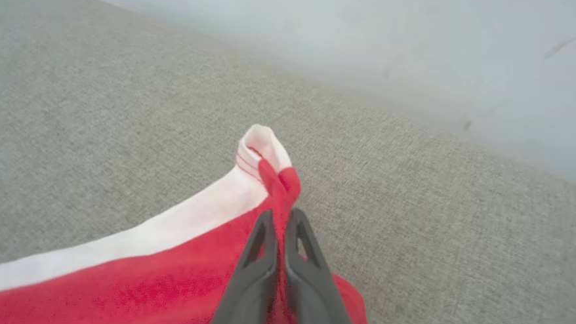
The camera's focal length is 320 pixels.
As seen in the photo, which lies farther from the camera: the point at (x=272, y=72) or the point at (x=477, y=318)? My answer is the point at (x=272, y=72).
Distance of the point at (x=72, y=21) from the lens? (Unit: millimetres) The depth is 240 mm.
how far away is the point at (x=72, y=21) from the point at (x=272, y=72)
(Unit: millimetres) I'd say 156 mm.
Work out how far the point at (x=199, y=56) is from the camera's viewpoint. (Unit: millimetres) Maybe 209 mm.
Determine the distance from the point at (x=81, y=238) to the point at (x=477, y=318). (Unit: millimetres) My estimate is 145 mm.
